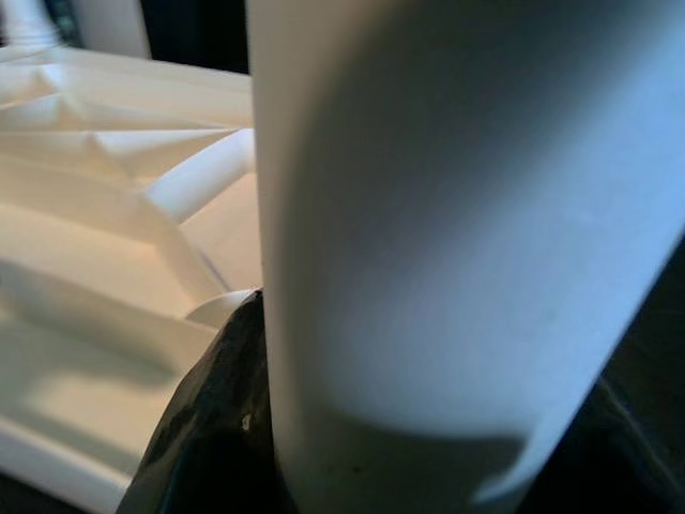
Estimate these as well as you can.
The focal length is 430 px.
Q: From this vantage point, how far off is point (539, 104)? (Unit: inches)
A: The camera is 1.6 inches from point (539, 104).
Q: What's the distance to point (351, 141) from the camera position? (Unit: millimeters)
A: Its depth is about 45 millimeters.
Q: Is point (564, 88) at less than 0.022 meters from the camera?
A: No
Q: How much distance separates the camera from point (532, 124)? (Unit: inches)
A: 1.6 inches from the camera.
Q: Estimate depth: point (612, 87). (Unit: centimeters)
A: Close to 4.0 centimeters.
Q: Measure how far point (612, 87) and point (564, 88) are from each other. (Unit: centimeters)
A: It's about 0.4 centimeters.
